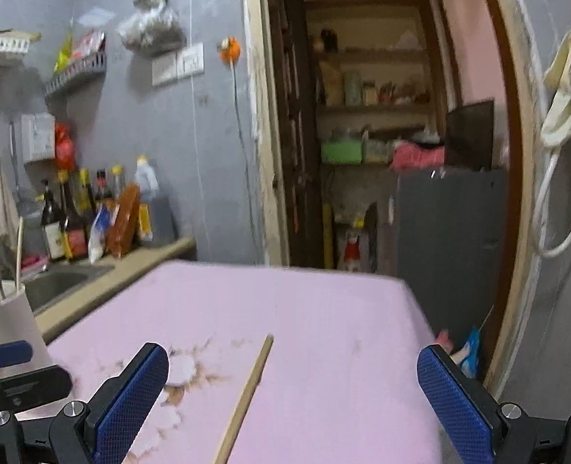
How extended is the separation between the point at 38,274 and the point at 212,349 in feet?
2.461

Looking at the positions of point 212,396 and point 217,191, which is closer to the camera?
point 212,396

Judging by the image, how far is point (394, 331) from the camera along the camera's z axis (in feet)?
1.049

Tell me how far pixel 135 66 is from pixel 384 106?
1.525 m

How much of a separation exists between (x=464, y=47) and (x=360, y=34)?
0.776m

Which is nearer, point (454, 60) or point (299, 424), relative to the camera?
point (299, 424)

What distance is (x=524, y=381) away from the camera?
0.643m

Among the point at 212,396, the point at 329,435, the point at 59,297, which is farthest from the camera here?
the point at 59,297

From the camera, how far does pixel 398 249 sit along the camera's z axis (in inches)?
41.49

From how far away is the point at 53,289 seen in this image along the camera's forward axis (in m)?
0.674

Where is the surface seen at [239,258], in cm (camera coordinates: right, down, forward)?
(-12.6, 7.1, 81.8)

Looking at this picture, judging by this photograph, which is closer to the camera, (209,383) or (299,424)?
(299,424)

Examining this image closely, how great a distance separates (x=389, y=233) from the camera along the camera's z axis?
119.9 cm

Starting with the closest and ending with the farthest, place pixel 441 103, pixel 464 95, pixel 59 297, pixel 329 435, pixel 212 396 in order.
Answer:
pixel 329 435 → pixel 212 396 → pixel 59 297 → pixel 464 95 → pixel 441 103

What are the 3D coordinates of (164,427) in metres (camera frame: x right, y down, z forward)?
(-0.107, 0.166, 0.203)

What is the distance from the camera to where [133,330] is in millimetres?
358

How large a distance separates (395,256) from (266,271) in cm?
74.4

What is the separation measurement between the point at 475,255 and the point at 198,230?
39.75 inches

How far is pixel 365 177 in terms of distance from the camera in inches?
76.15

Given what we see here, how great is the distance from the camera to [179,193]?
0.809 metres

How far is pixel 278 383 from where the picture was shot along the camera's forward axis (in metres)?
0.256

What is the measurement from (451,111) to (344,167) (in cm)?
83.0

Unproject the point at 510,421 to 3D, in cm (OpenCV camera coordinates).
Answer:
(6.0, 4.8, 4.9)
